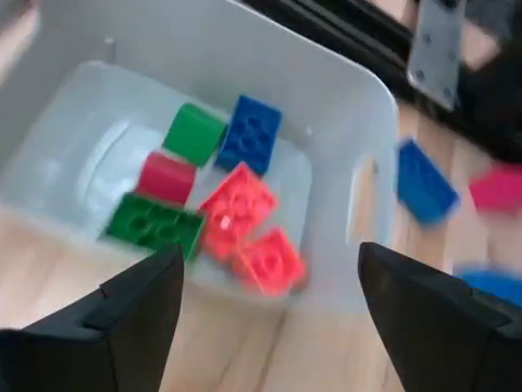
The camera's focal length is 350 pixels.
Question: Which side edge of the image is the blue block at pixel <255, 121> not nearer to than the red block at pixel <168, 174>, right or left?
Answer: left

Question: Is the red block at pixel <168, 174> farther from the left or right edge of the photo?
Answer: right

